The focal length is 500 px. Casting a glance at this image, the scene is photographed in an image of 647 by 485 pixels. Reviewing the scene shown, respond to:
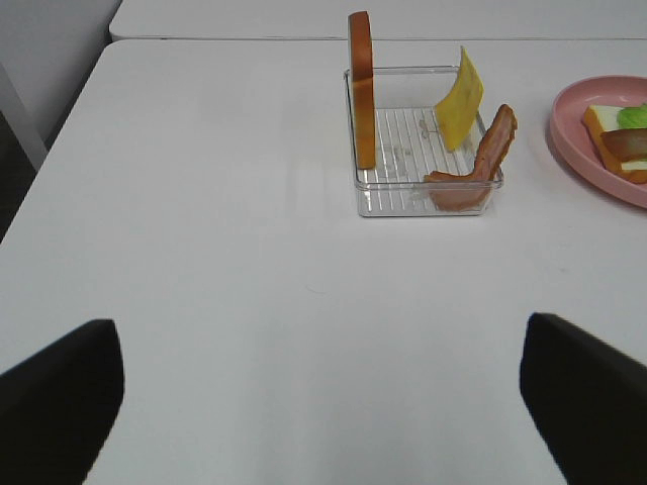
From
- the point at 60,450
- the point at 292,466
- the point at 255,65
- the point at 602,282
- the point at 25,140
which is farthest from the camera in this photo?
the point at 255,65

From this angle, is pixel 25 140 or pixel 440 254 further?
pixel 25 140

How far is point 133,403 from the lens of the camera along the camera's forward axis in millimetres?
357

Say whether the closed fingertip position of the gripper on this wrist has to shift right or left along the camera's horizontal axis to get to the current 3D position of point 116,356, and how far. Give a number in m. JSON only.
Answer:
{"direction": "left", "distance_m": 0.048}

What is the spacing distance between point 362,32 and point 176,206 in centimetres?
23.8

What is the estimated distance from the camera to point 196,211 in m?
0.479

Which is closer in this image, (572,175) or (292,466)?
(292,466)

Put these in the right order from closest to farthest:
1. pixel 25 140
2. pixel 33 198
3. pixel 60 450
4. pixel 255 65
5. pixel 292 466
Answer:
1. pixel 60 450
2. pixel 292 466
3. pixel 33 198
4. pixel 25 140
5. pixel 255 65

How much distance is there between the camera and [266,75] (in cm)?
63.5

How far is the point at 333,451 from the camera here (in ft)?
1.104

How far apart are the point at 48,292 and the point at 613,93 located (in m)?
0.629

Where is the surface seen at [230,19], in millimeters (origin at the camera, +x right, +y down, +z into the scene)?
(-131, -290, 725)

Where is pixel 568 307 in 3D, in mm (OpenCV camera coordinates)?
(203, 72, 414)

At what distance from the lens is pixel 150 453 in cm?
33.5

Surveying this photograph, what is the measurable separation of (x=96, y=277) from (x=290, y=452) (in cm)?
22.1

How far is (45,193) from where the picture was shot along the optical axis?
1.617ft

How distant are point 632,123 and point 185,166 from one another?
47.0 cm

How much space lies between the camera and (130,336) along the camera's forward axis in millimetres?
392

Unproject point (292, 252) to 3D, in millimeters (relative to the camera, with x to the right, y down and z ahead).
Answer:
(-26, 29, 449)

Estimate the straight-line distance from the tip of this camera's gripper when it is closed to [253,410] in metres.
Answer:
0.260

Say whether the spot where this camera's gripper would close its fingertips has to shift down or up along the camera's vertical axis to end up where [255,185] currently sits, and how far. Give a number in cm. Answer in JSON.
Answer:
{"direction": "up", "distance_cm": 6.7}

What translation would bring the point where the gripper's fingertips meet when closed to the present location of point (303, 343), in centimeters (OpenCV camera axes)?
(-1.4, 6.4, 26.9)

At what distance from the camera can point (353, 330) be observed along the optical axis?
15.61 inches

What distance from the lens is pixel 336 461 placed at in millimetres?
332

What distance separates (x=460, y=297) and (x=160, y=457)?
256 mm

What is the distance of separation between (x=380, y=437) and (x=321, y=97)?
39.9cm

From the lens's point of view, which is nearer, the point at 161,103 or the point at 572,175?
the point at 572,175
